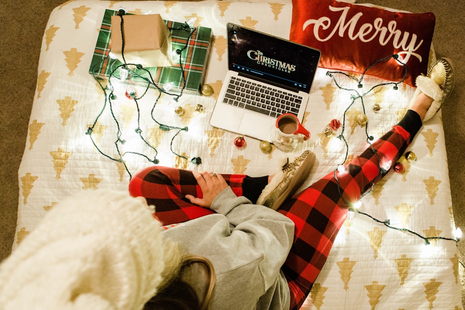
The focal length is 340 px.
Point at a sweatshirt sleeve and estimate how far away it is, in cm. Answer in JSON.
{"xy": [256, 233], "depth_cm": 87.2}
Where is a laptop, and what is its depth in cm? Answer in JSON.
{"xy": [262, 82], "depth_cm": 115.0}
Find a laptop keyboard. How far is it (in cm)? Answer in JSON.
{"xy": [261, 98], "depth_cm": 114.3}
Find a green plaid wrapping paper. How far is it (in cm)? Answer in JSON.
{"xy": [159, 74], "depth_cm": 116.7}
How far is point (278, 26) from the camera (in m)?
1.225
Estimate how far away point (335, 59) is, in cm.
114.3
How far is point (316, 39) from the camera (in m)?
1.132
